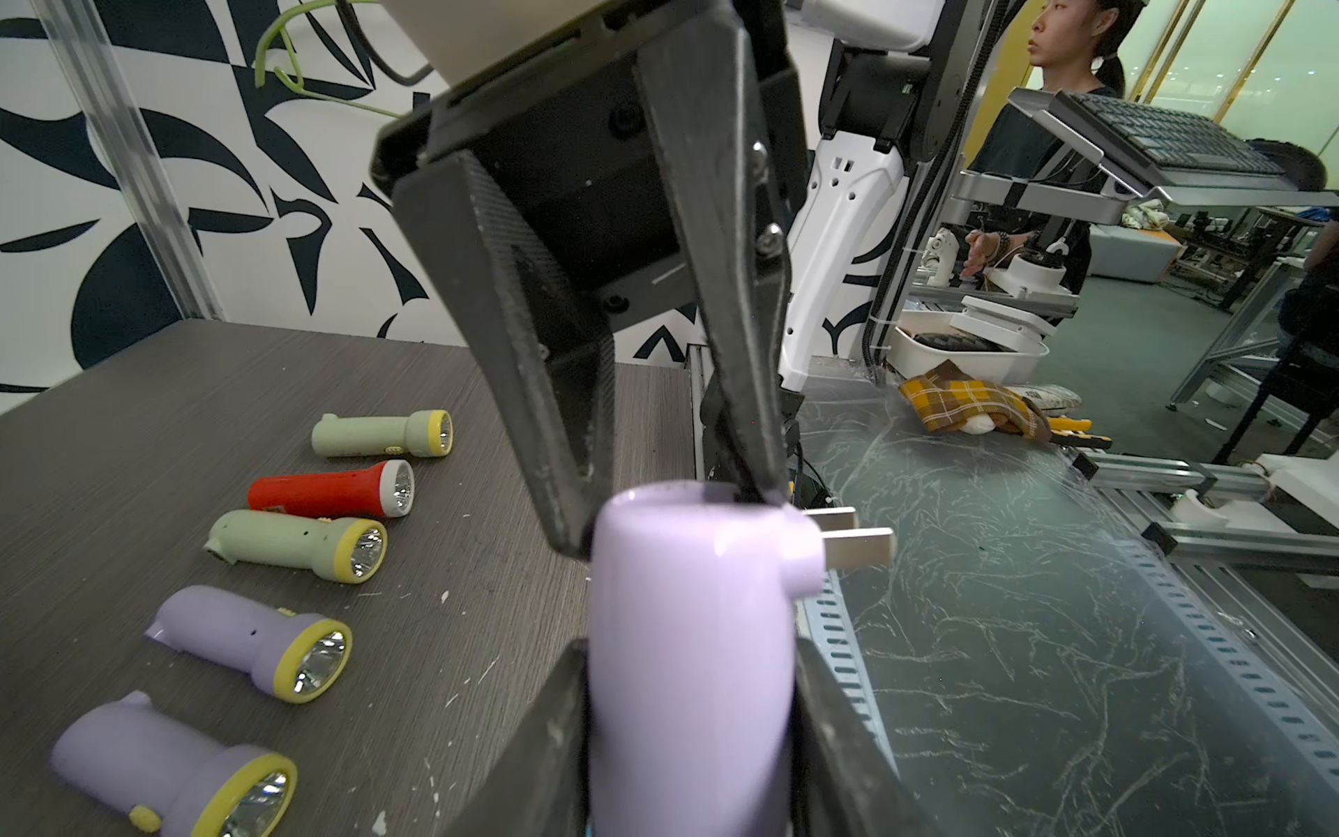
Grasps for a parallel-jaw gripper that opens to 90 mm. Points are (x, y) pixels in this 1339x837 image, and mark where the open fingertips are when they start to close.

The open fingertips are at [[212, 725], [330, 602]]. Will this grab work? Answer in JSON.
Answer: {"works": true}

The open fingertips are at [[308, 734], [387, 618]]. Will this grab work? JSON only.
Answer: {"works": false, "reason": "slips"}

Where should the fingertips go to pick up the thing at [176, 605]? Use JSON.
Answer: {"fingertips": [[227, 707], [287, 601]]}

